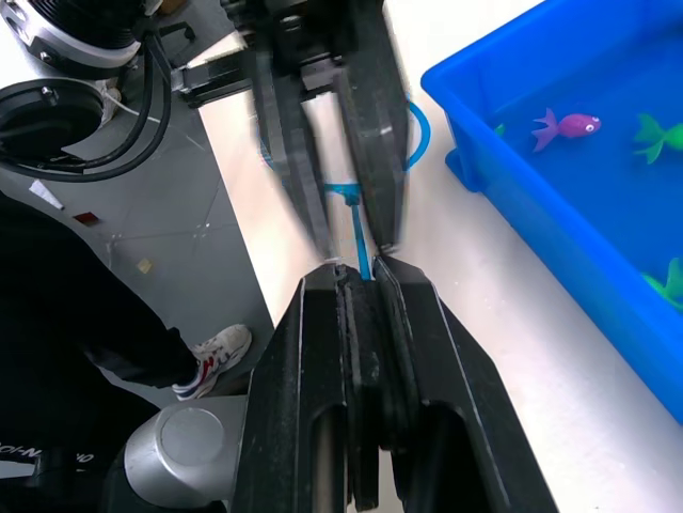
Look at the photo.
Operator: The surface at (487, 330) — depth?
Robot: 23.9 cm
Operator: what depth is the surface at (80, 130) at
Robot: 23.2 cm
Operator: How much distance separates the camera from the surface at (237, 193)?
Robot: 40.1 cm
